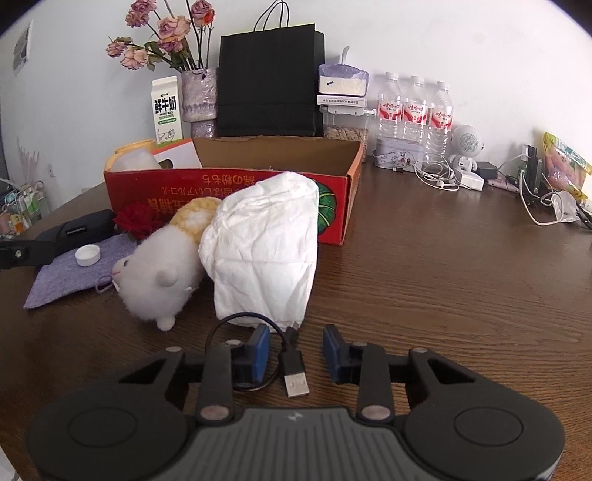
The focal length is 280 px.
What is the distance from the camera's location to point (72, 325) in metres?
0.17

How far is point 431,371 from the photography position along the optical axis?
0.07 m

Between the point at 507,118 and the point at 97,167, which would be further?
the point at 97,167

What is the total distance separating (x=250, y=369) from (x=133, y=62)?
760 mm

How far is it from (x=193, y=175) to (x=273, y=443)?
27.0 centimetres

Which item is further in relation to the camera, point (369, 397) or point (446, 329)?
point (446, 329)

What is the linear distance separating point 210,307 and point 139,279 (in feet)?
0.20

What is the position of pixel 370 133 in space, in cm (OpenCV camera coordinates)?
(17.0, -30.7, 56.2)

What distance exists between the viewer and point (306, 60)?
47.1cm

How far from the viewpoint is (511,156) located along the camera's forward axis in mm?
521

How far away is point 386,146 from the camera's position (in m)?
0.52

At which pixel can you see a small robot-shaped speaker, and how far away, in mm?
[464,144], 511 mm

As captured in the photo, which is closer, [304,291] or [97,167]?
[304,291]

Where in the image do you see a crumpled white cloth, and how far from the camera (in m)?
(266, 252), 0.179 m

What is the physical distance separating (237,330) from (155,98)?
67.7 cm

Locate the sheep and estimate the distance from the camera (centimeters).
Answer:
(159, 273), 15.6 centimeters

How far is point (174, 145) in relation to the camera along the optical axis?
0.43 metres

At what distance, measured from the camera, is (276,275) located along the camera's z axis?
17.7 cm

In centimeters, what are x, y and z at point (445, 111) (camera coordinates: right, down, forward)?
(34.5, -36.2, 49.6)

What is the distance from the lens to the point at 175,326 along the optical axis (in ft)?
0.59

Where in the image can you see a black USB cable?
[292, 366]
